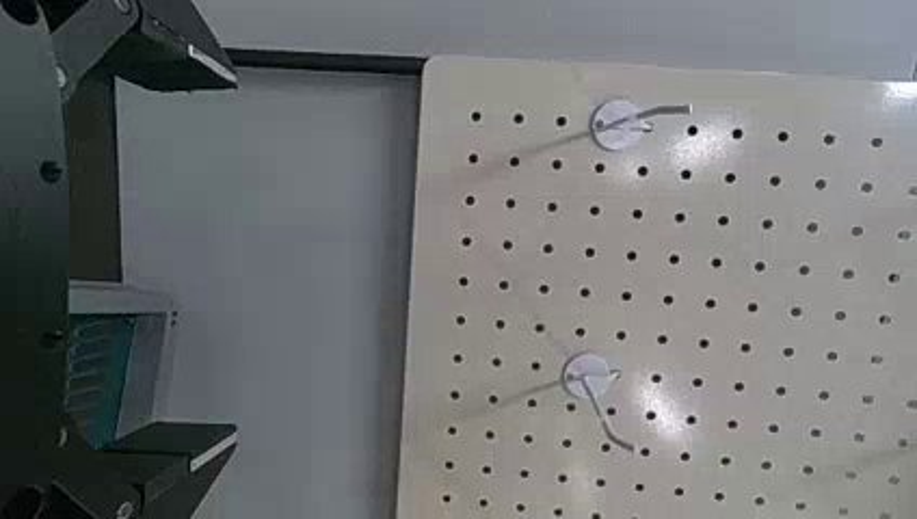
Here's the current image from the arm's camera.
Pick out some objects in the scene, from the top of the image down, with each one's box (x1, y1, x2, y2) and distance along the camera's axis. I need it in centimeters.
1. beige pegboard: [398, 58, 917, 519]; 33.0 cm
2. white metal hook: [590, 99, 692, 151]; 31.3 cm
3. white metal hook: [562, 352, 636, 452]; 34.0 cm

